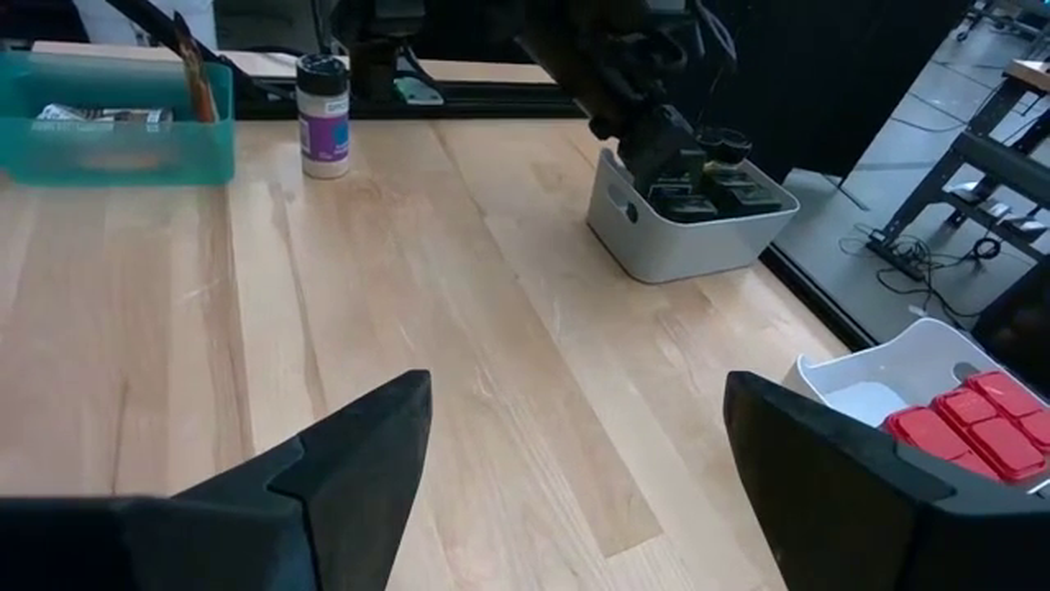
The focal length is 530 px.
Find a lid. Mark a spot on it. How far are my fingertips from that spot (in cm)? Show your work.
Where the fingertips would meet: at (581, 389), depth ≈ 10.9 cm
Lid: at (322, 79), depth ≈ 48.6 cm
Ahead = object depth - fingertip depth = 48.6 - 10.9 = 37.7 cm
Right of the fingertips ≈ -20.1 cm
Down from the fingertips ≈ -22.0 cm
Distance = √(ahead² + right² + down²) = √(37.7² + (-20.1)² + (-22.0)²) = 48.1 cm
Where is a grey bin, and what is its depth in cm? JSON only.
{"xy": [665, 251], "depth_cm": 50.9}
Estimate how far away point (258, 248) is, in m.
0.463
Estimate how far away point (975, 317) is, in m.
2.244
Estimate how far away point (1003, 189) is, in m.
2.560
